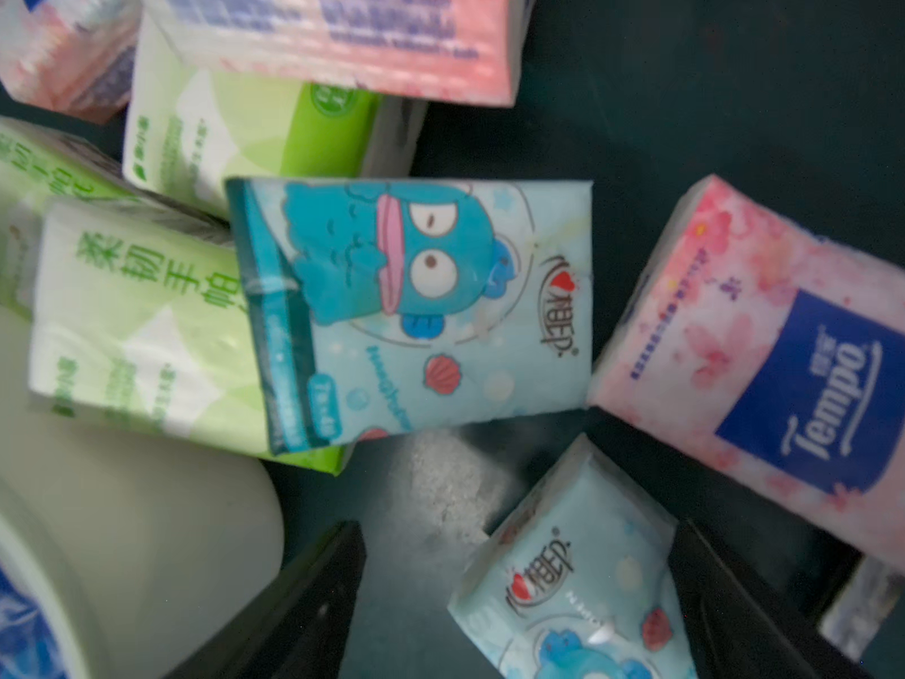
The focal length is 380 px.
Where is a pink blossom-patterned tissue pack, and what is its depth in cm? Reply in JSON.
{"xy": [842, 383], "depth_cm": 7.4}
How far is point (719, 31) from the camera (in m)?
0.104
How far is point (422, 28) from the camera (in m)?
0.075
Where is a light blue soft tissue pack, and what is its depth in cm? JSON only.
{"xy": [419, 288], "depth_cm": 7.8}
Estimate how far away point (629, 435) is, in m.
0.118
